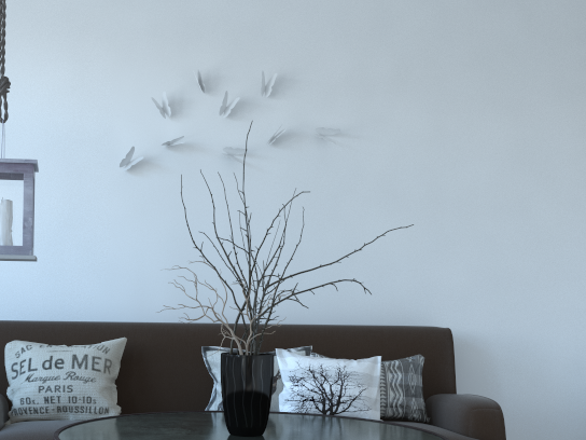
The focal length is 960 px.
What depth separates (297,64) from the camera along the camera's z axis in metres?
4.59

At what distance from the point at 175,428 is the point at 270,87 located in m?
1.87

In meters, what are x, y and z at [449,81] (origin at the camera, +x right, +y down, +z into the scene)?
(0.74, -0.66, 4.73)

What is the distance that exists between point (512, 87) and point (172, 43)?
1647mm

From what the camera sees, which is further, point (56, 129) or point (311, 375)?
point (56, 129)

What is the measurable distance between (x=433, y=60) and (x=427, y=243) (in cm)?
87

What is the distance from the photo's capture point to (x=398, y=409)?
407cm

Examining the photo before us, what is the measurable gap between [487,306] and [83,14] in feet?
7.72

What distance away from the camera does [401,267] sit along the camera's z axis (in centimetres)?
461

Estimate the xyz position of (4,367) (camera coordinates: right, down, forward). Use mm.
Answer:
(-1232, 628, 3969)

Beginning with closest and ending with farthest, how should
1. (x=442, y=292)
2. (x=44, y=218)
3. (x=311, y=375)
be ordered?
(x=311, y=375), (x=44, y=218), (x=442, y=292)

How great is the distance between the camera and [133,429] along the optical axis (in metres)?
3.18

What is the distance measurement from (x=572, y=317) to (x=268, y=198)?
1585mm

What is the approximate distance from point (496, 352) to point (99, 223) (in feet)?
6.52

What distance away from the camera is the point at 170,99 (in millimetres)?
4472

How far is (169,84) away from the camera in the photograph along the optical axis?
176 inches

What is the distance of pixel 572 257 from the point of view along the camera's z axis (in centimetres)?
478

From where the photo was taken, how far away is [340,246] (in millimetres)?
4567

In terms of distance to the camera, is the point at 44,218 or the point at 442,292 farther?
the point at 442,292

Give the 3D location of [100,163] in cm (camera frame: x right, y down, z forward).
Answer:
(-89, -26, 439)

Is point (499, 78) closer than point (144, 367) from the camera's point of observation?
No

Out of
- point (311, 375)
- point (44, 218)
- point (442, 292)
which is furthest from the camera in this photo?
point (442, 292)

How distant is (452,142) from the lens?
4.71 metres
